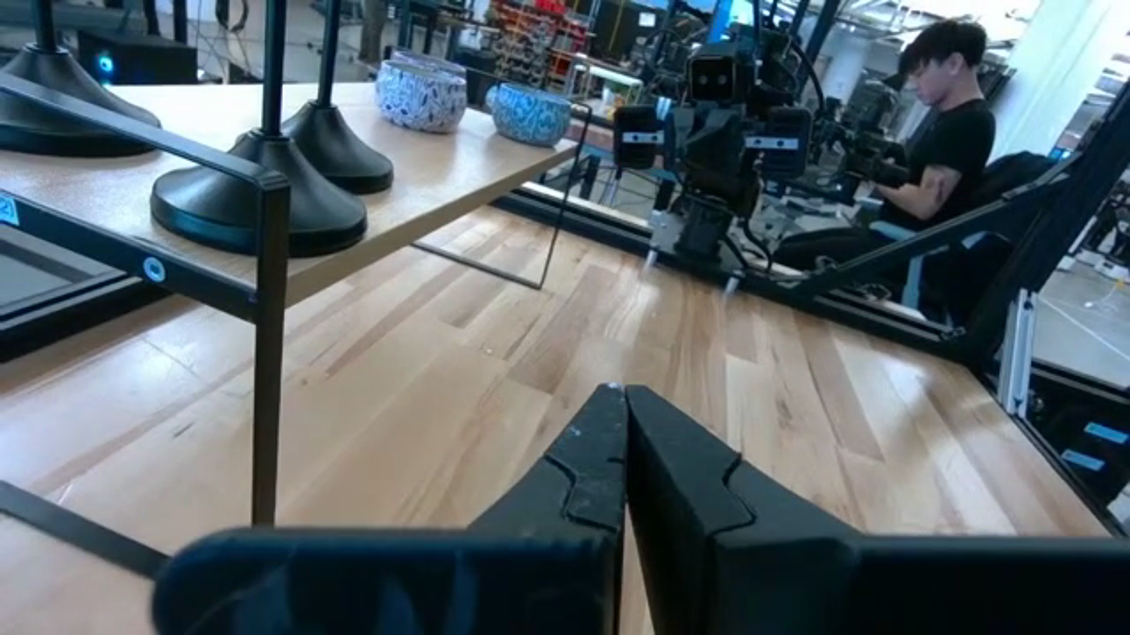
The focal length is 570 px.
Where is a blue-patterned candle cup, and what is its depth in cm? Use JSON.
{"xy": [421, 96], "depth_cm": 38.5}
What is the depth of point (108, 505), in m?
0.26
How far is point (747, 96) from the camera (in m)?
0.56
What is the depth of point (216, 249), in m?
0.18
